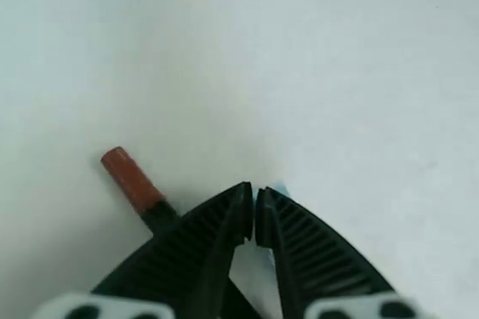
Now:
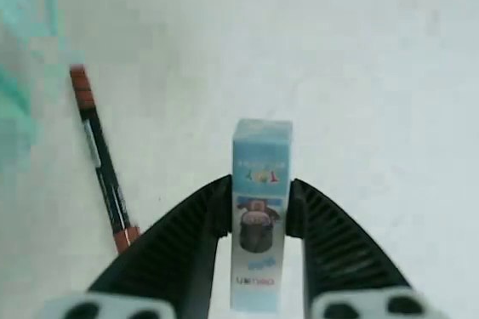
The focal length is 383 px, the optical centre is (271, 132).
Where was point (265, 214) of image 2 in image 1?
out of view
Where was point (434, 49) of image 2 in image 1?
out of view
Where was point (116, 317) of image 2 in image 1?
on the gripper
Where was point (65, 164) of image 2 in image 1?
out of view
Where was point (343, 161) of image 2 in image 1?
out of view
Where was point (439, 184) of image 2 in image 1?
out of view
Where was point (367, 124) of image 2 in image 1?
out of view
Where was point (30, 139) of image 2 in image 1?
out of view
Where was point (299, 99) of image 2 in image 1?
out of view
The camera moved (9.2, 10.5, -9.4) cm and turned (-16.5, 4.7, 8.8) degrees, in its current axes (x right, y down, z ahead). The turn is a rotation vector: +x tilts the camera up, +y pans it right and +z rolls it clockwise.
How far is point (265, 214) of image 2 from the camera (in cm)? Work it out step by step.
Same point in image 1: out of view, so can't triangulate
Depth ≈ 12.2 cm
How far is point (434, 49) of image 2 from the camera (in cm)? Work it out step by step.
Same point in image 1: out of view, so can't triangulate
Depth ≈ 28.9 cm
